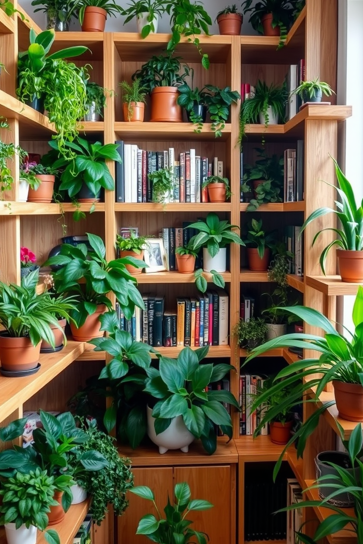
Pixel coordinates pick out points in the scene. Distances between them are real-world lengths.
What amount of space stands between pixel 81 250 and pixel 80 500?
1064mm

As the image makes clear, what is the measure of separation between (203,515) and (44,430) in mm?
1102

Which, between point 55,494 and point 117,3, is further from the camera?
point 117,3

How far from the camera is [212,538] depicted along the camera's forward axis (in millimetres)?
2585

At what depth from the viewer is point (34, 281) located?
1894 millimetres

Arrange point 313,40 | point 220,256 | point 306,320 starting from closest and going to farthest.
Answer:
1. point 306,320
2. point 313,40
3. point 220,256

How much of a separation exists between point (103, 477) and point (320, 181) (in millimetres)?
1507

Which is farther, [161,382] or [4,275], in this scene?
[161,382]

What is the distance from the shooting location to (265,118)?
8.60ft

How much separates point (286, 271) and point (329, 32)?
1.14 meters

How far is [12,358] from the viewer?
1.76 metres

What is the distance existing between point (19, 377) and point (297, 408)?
5.14 feet

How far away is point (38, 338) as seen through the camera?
5.67 ft

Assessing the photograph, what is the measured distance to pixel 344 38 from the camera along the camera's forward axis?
7.28ft

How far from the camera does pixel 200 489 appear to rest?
8.41ft

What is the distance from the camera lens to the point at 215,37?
2.57m

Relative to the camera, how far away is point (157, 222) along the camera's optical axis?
2987 millimetres

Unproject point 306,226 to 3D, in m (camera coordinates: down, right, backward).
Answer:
(-0.19, 0.51, -2.14)

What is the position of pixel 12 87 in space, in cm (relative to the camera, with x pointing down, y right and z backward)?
(-73, -67, -201)

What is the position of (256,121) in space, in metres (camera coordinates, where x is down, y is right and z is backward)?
(-0.78, 0.39, -2.69)

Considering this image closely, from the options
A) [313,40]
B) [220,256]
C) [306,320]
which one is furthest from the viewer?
[220,256]

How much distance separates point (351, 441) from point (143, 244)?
149cm
